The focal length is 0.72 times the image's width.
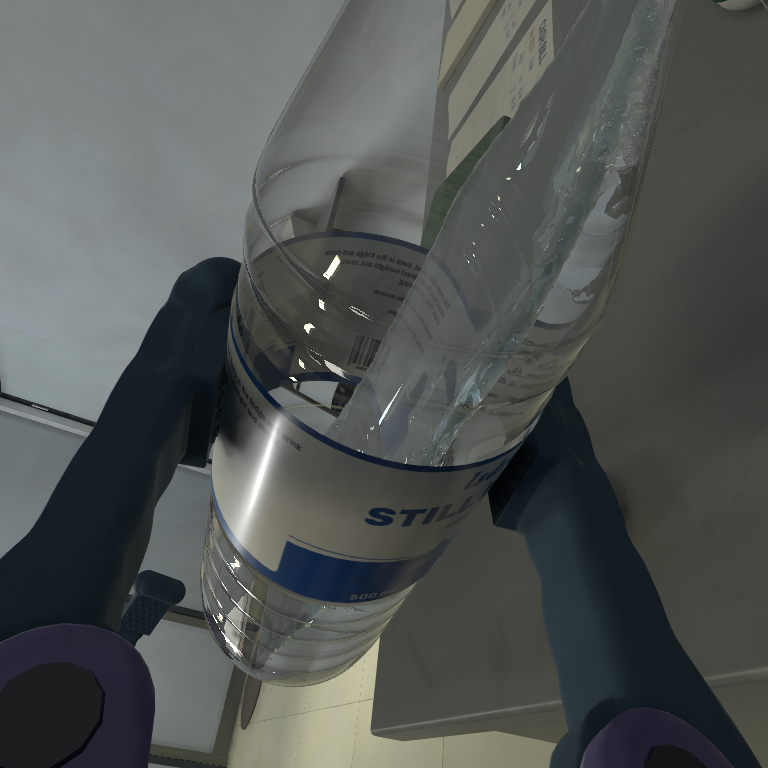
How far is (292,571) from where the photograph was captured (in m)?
0.112

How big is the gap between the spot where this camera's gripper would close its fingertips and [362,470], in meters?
0.052

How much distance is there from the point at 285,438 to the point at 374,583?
0.139 ft

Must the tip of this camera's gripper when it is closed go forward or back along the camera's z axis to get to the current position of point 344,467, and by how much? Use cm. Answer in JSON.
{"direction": "back", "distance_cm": 4.8}

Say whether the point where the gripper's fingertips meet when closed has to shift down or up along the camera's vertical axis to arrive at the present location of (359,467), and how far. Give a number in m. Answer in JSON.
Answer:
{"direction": "down", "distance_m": 0.019}

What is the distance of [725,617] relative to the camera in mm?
145

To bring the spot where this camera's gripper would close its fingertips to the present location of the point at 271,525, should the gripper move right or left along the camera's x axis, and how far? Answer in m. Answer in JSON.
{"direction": "left", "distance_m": 0.018}

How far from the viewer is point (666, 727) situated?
0.214 ft

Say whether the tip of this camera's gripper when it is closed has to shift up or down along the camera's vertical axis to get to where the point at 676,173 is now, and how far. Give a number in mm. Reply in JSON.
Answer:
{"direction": "up", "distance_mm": 78}

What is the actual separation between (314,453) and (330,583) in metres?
0.038

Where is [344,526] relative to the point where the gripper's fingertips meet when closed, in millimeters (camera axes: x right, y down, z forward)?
(-4, 31, -37)

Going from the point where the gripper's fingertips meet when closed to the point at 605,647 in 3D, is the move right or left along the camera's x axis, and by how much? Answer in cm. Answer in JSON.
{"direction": "right", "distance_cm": 3.4}

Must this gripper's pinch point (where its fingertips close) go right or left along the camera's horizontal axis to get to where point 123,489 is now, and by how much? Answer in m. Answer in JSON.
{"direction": "left", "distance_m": 0.031}

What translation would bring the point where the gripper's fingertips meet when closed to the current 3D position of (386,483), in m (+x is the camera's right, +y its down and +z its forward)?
(0.003, 0.022, -0.047)

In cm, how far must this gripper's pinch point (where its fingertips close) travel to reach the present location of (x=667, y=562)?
10.9

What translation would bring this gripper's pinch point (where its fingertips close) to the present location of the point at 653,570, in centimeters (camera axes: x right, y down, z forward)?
(8.4, 6.2, 3.4)

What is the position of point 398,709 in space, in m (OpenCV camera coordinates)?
(0.007, 0.156, 0.271)

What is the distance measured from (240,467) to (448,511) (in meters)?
0.039

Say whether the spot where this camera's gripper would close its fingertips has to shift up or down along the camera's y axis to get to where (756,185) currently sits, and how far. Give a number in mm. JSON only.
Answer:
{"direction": "up", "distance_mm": 59}

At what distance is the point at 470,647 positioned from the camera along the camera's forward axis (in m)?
0.237
